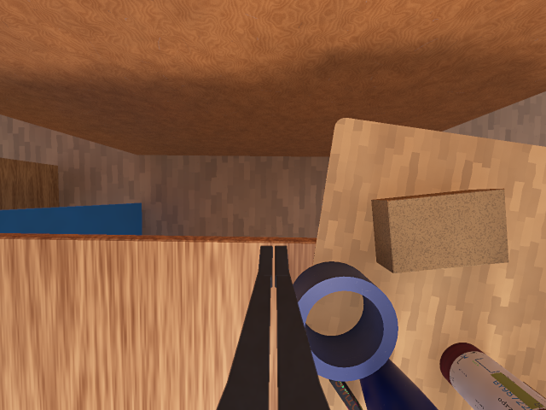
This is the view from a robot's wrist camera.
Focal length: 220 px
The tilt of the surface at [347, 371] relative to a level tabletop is 1 degree.
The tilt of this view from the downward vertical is 3 degrees.
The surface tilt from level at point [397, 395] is 84 degrees.
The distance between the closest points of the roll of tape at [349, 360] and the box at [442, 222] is 2.1 cm.
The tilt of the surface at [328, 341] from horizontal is 90 degrees.
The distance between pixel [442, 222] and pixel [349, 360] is 16.6 cm.
